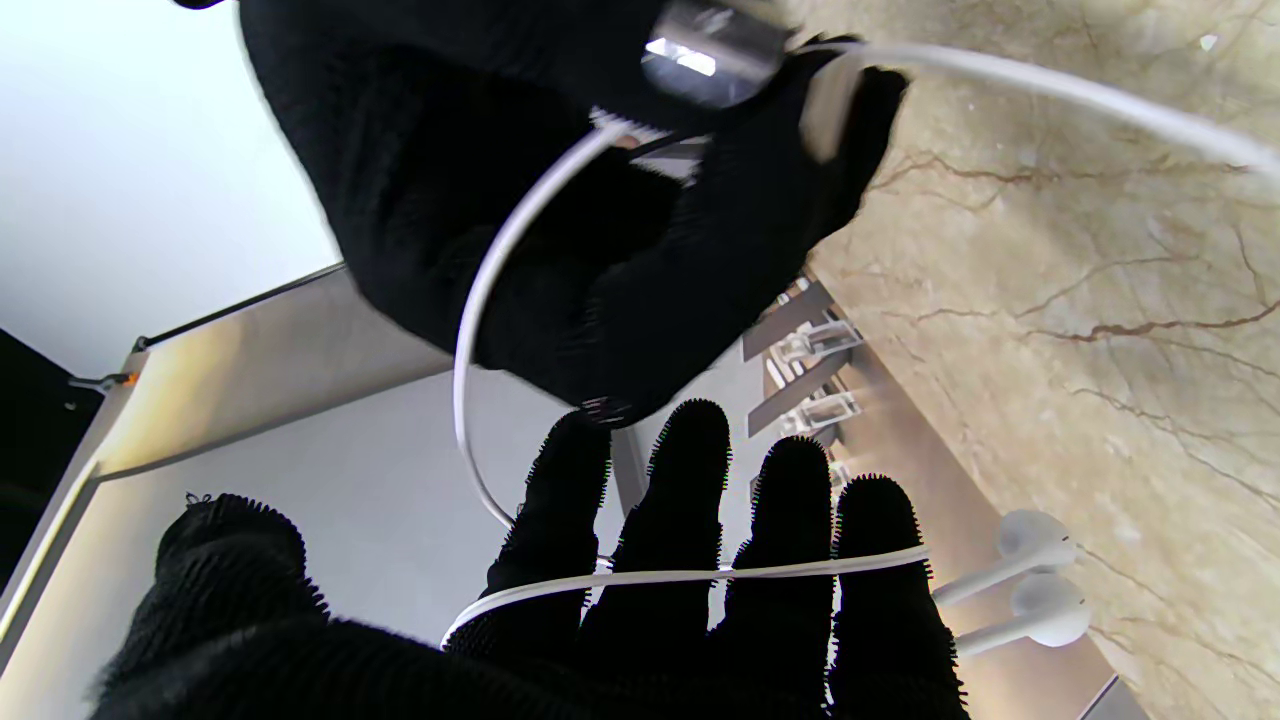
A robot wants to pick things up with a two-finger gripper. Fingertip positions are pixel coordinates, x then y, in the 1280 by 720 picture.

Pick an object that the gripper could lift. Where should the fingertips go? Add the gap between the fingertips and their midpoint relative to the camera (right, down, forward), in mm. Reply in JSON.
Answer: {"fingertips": [[1001, 15], [1013, 90]], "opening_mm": 28, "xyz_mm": [150, -127, 211]}

